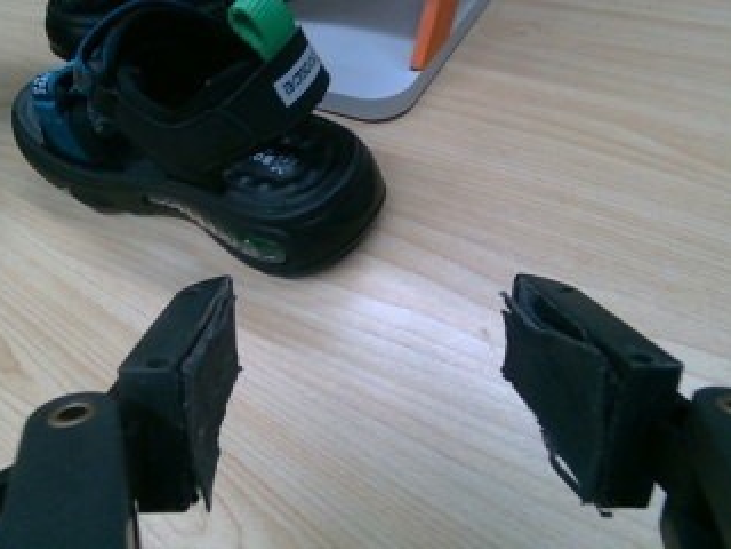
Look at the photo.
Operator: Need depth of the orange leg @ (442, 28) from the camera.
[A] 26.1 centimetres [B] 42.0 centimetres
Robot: [A] 26.1 centimetres
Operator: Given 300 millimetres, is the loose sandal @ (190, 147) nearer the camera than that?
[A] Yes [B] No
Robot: [A] Yes
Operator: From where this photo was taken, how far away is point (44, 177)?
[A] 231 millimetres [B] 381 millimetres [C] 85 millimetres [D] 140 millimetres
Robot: [A] 231 millimetres
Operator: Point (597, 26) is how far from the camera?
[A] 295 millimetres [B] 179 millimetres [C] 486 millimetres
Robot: [A] 295 millimetres
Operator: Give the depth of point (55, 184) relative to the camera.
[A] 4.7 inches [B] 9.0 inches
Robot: [B] 9.0 inches
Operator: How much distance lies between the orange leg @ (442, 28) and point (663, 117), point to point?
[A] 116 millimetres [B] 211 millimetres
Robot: [A] 116 millimetres
